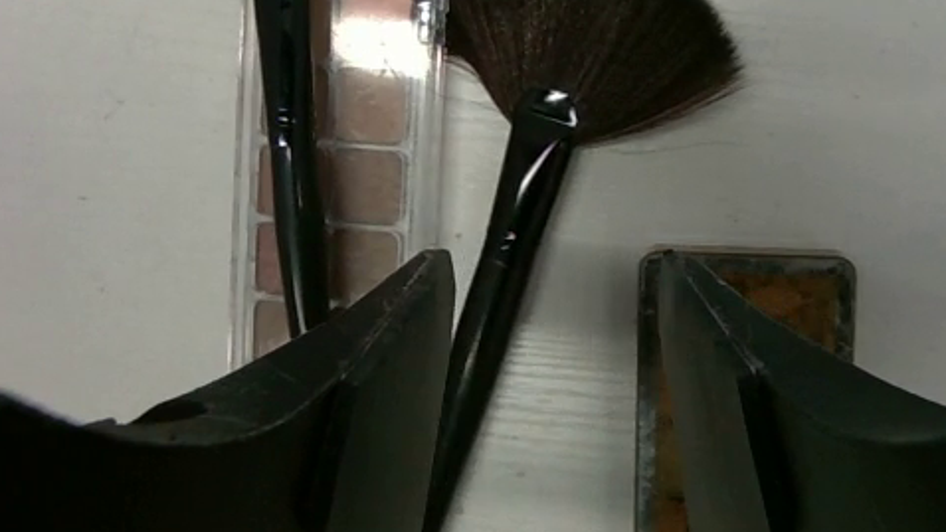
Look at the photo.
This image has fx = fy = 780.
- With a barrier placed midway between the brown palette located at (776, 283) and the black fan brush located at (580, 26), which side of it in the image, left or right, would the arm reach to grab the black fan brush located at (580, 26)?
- left
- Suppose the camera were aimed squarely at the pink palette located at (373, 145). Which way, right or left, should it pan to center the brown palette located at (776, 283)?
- right
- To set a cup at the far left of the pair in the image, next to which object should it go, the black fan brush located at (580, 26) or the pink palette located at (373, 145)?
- the pink palette
